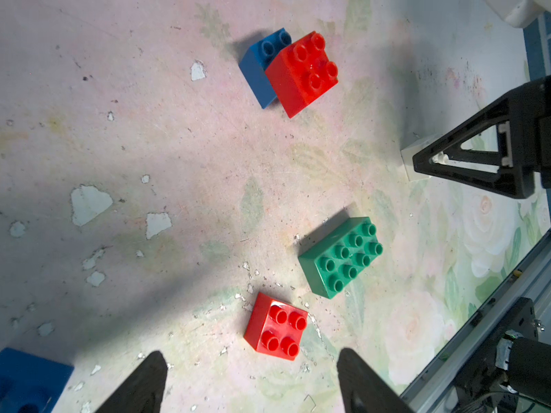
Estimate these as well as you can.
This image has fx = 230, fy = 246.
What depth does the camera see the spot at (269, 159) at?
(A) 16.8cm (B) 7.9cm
A

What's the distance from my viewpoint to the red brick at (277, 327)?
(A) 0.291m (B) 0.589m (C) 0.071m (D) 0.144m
D

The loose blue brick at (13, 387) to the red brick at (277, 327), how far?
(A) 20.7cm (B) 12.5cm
B

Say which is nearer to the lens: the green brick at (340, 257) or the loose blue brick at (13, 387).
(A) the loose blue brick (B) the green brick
A

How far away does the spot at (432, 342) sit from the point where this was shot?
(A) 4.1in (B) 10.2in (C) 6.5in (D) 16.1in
B

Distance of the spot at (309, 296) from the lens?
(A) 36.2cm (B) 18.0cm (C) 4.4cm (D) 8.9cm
B

